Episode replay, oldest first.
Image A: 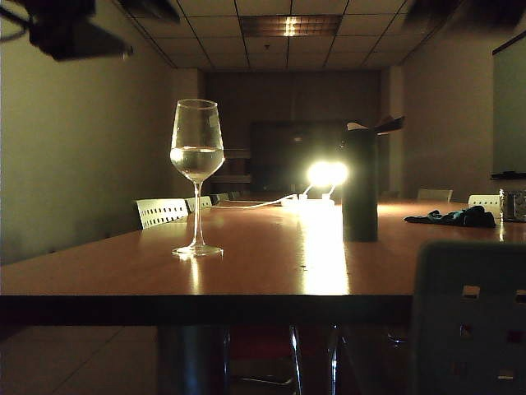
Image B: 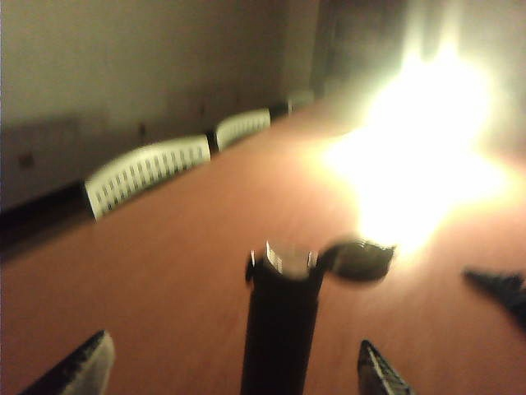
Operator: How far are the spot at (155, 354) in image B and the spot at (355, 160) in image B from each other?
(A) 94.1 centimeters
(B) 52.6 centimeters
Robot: (A)
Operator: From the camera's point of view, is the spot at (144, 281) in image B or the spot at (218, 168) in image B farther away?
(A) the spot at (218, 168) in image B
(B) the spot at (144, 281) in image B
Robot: (A)
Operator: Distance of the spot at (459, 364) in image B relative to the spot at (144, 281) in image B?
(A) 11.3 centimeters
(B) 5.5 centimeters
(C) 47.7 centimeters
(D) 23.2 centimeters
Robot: (C)
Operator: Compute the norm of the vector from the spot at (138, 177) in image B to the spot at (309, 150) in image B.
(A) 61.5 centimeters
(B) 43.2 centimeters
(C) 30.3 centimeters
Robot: (A)
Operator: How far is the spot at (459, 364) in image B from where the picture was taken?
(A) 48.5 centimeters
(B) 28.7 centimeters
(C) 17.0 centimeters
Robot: (A)
